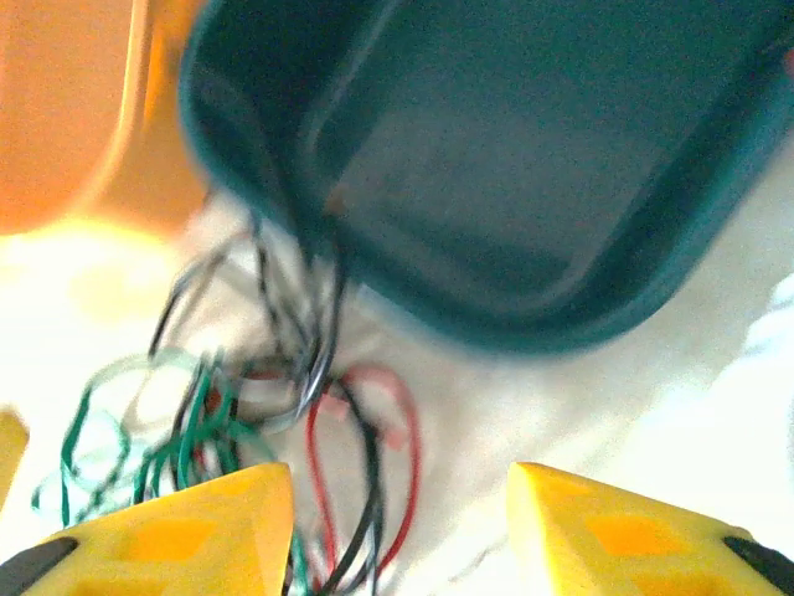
Prompt: Viewed in portrait after an anticlockwise quarter-turn, does the teal bin near column 539, row 160 lie toward the bottom or top?
Response: Top.

Prompt: In the picture, is moving to the teal bin near column 539, row 160 from the centre a move towards or away from the left edge?
Response: Away from.

Prompt: Where should a robot be, right or left of the orange bin near column 92, row 145, to pull it away from the side edge of the picture it's nearest?
Response: Right.

